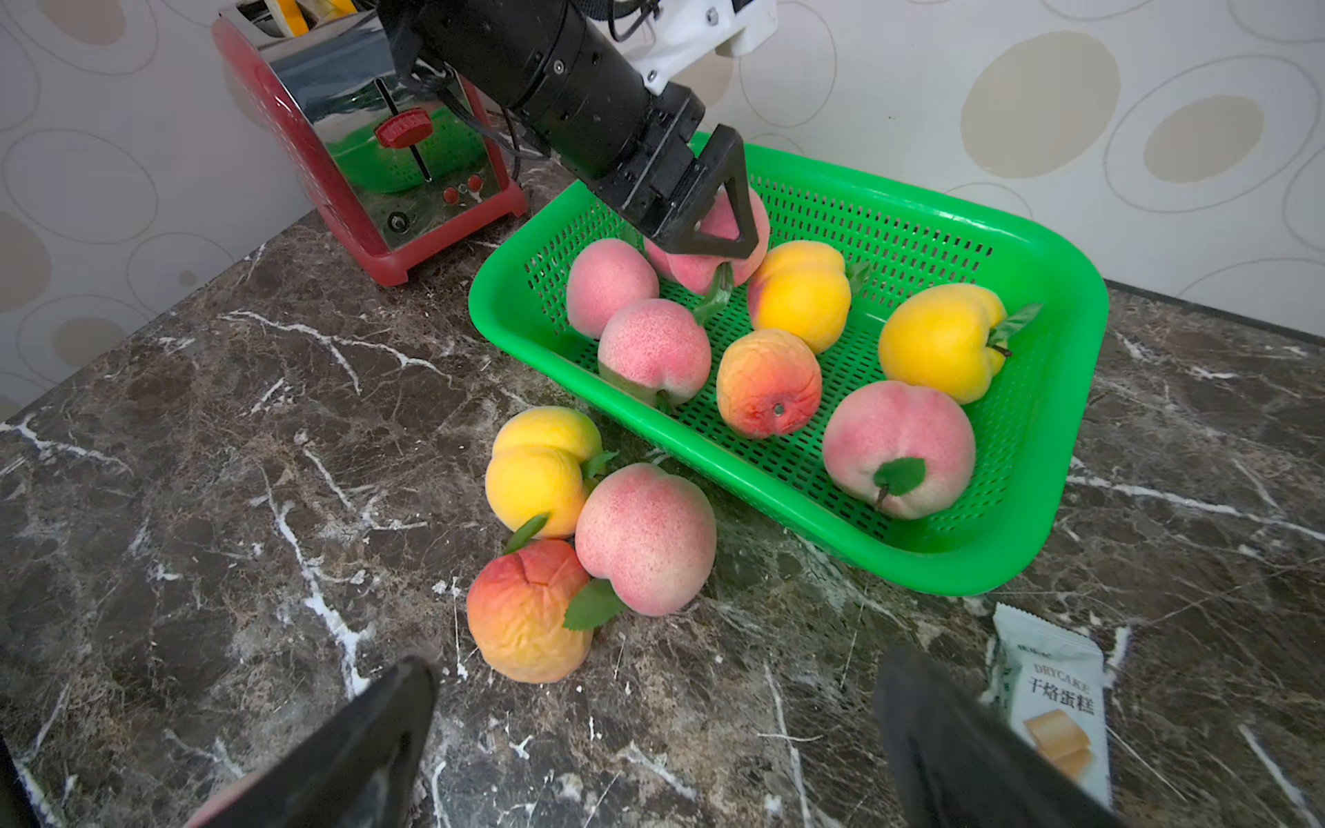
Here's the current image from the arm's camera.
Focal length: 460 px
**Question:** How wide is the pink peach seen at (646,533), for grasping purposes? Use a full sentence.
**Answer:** Edge to edge, the pink peach seen at (646,533) spans 7.8 cm.

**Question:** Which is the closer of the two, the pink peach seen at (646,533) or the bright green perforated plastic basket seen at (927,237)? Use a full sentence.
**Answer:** Looking at the pink peach seen at (646,533) and the bright green perforated plastic basket seen at (927,237), the camera sits closer to the pink peach.

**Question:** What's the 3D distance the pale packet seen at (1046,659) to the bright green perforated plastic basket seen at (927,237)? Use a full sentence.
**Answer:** The actual distance between the pale packet seen at (1046,659) and the bright green perforated plastic basket seen at (927,237) is close to 26.4 cm.

